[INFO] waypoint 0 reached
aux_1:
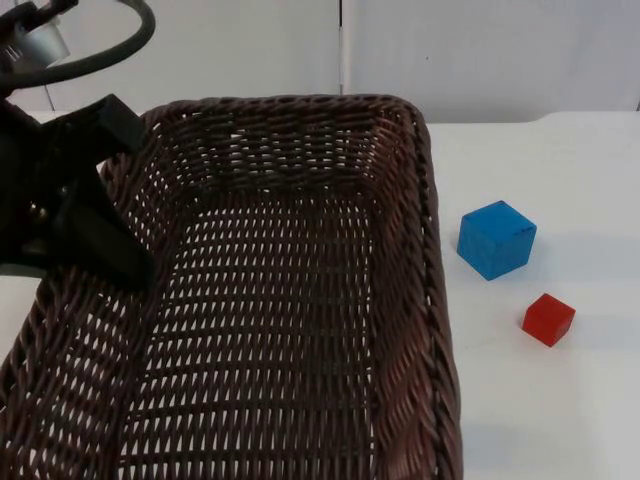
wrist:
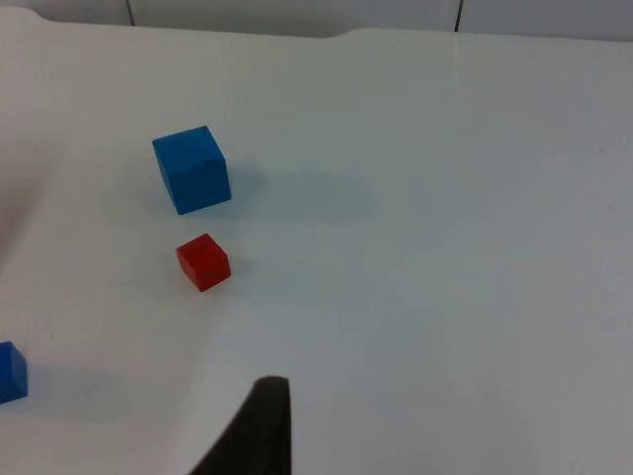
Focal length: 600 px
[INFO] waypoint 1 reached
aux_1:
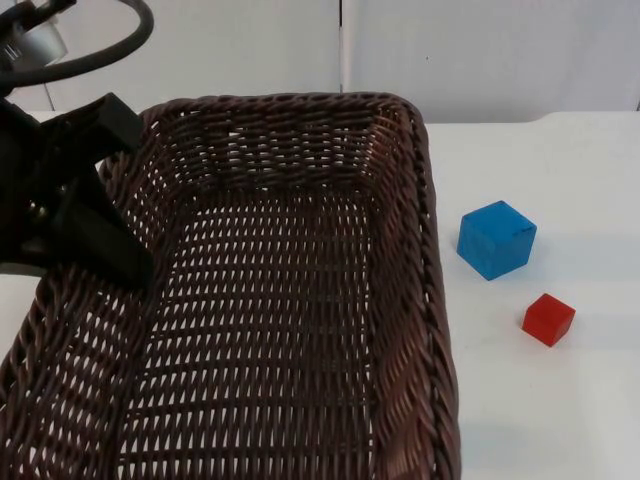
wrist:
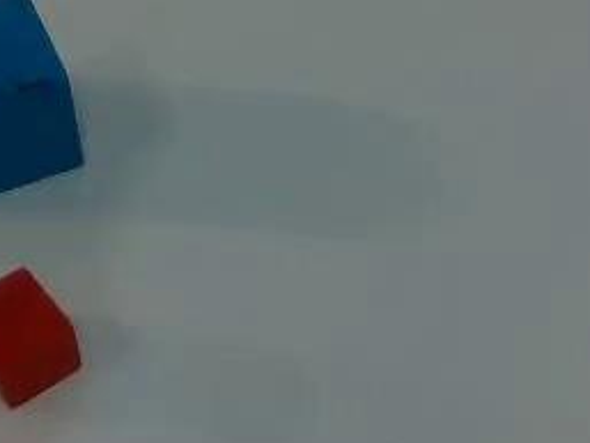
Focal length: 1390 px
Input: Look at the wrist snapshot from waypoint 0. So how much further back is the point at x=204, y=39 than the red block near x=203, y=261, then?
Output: 253 millimeters
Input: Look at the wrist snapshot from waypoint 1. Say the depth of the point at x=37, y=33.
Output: 480 millimeters
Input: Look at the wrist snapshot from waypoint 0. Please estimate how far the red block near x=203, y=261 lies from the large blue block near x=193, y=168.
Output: 84 millimeters
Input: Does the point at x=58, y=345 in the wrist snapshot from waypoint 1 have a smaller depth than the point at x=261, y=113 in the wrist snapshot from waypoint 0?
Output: yes
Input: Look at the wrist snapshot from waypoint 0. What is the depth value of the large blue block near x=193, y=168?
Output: 495 millimeters
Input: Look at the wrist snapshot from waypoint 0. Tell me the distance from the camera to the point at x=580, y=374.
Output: 424 millimeters
